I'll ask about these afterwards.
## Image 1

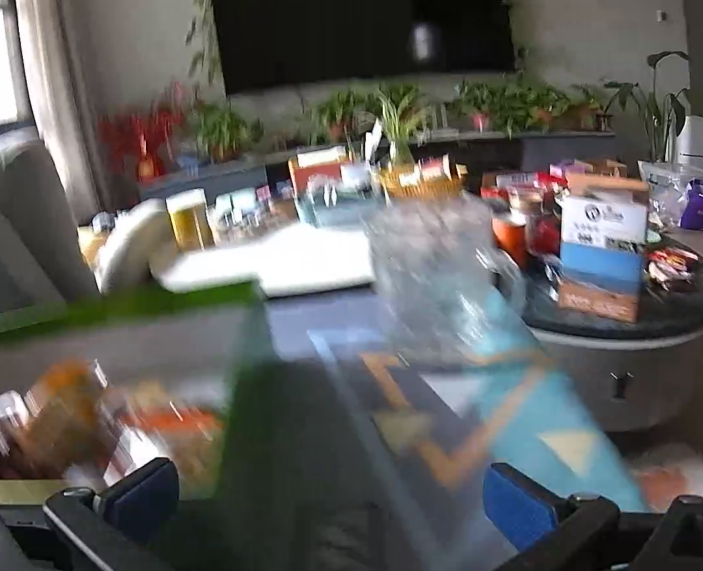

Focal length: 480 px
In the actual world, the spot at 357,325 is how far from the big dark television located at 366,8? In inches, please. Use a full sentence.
The real-world distance between the spot at 357,325 and the big dark television located at 366,8 is approximately 95.4 inches.
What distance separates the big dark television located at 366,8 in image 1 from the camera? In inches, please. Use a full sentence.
From the lens, the big dark television located at 366,8 in image 1 is about 89.8 inches away.
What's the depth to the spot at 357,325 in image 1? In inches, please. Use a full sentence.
The camera is separated from the spot at 357,325 in image 1 by 15.6 inches.
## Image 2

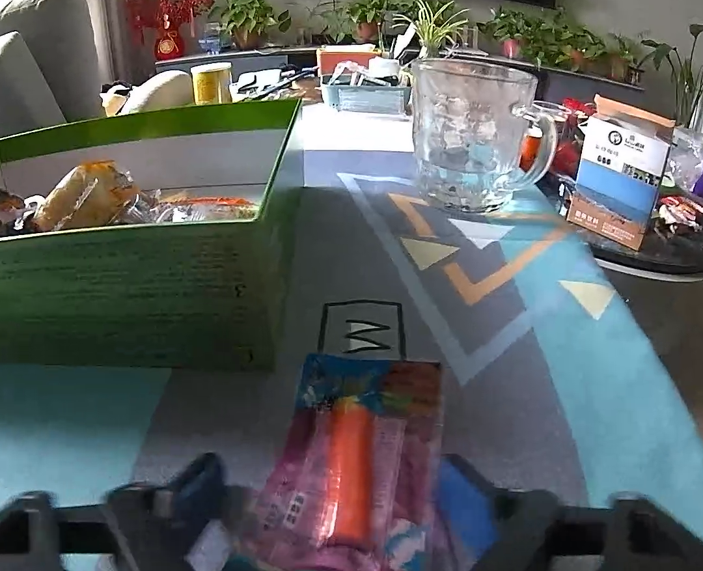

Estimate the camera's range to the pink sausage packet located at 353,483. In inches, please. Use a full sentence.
From where the picture was taken, the pink sausage packet located at 353,483 is about 5.2 inches away.
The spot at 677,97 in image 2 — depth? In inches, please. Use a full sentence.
Seen from the camera, the spot at 677,97 in image 2 lies at a depth of 93.6 inches.
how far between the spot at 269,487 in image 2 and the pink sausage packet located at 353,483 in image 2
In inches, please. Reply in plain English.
Straight-line distance, the spot at 269,487 in image 2 to the pink sausage packet located at 353,483 in image 2: 1.1 inches.
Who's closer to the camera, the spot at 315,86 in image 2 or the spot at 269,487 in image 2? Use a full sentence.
Of the spot at 315,86 in image 2 and the spot at 269,487 in image 2, the shallower in depth is the spot at 269,487 in image 2.
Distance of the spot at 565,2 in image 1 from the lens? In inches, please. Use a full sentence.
The spot at 565,2 in image 1 has a depth from the camera of 92.0 inches.
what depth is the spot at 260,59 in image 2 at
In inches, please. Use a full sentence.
In camera coordinates, the spot at 260,59 in image 2 has a depth of 87.6 inches.
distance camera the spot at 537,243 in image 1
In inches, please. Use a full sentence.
The spot at 537,243 in image 1 has a depth from the camera of 36.4 inches.
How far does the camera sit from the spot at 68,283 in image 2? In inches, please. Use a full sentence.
The spot at 68,283 in image 2 appears at a camera distance of 6.7 inches.
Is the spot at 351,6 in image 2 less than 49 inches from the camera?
No
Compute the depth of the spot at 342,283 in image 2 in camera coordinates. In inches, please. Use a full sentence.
From where the picture was taken, the spot at 342,283 in image 2 is about 10.1 inches away.
